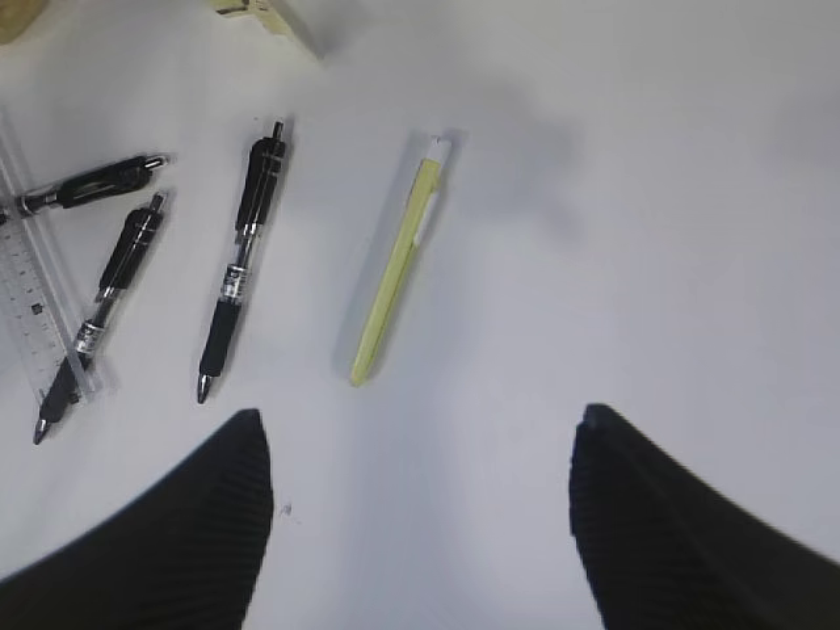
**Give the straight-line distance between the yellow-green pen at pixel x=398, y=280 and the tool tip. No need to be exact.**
8 inches

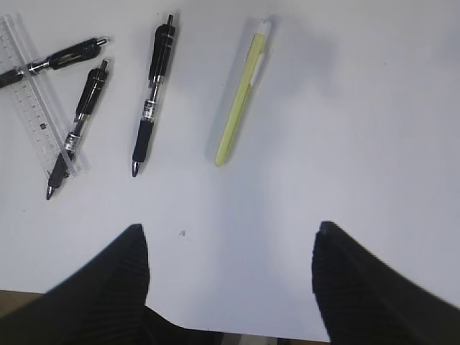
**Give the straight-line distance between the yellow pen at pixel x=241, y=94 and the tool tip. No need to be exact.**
8 inches

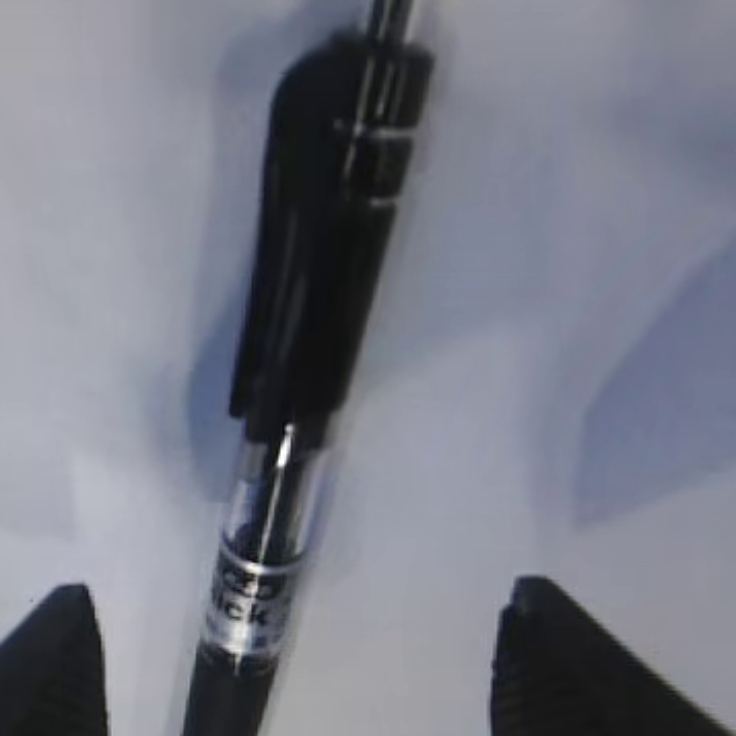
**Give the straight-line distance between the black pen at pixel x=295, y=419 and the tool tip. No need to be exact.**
1 inch

